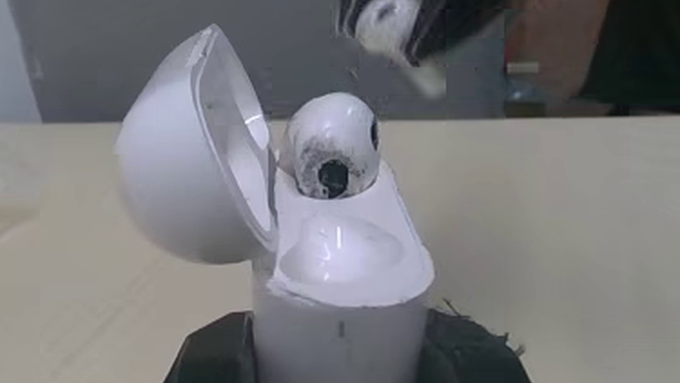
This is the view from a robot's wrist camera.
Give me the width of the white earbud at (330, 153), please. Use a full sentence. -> The span of the white earbud at (330, 153) from edge to edge is 0.5in.
